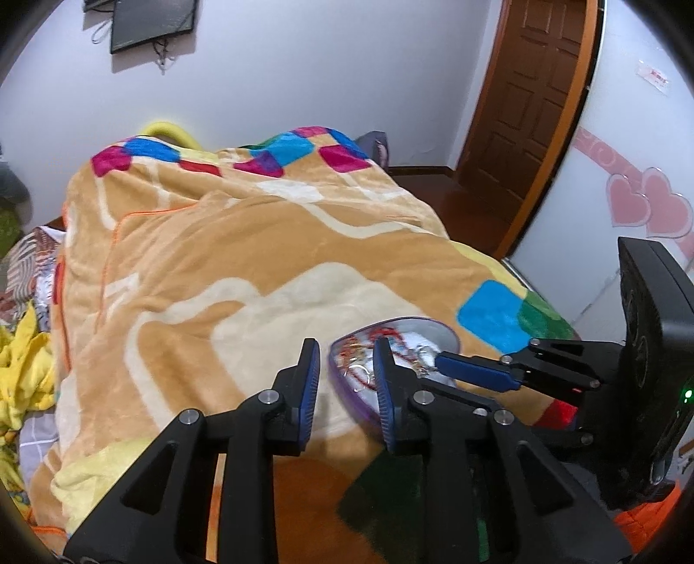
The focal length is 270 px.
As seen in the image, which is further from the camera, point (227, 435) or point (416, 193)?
point (416, 193)

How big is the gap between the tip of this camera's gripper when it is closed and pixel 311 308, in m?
0.118

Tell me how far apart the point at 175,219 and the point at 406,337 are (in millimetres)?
342

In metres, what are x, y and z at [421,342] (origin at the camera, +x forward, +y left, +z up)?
(0.206, -0.060, -0.051)

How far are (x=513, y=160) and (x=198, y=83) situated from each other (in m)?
1.955

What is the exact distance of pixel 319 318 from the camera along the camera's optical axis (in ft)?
0.778

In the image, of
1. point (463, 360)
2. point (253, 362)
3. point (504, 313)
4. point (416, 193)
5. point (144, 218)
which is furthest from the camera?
point (416, 193)

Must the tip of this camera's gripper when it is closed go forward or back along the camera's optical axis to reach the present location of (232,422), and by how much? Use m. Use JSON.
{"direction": "back", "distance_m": 0.059}

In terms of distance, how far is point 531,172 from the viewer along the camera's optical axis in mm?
1369

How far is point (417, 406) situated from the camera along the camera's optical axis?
73 mm

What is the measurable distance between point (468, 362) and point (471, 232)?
1593mm

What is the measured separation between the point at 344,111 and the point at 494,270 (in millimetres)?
1398

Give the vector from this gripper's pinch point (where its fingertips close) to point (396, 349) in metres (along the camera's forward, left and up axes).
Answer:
(0.070, -0.039, -0.020)

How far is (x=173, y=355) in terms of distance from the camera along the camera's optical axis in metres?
0.173

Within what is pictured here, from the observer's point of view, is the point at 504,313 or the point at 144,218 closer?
the point at 504,313

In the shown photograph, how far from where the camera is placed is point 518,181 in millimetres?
1490

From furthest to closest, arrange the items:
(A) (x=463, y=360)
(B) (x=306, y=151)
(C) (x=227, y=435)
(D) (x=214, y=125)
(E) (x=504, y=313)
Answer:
(D) (x=214, y=125), (B) (x=306, y=151), (E) (x=504, y=313), (A) (x=463, y=360), (C) (x=227, y=435)

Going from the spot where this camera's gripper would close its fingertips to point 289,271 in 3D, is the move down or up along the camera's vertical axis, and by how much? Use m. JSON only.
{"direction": "up", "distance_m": 0.042}

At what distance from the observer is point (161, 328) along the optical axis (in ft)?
0.606

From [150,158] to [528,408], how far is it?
2.216 feet

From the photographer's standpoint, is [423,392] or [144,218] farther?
[144,218]

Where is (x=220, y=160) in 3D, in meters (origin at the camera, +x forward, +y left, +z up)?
(0.581, 0.326, 0.304)

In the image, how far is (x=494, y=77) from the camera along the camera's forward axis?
1296 millimetres

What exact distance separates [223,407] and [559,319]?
0.397m

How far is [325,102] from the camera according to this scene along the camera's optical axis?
122.4 centimetres

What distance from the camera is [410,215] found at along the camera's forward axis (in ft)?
1.735

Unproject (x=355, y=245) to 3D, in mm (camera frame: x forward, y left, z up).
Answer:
(297, -9, 38)
